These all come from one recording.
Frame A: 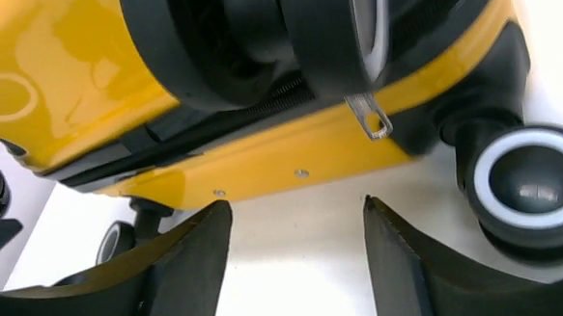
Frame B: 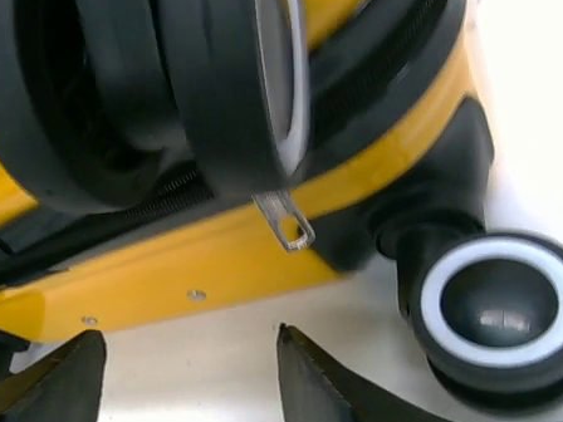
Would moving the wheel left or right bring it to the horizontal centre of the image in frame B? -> left
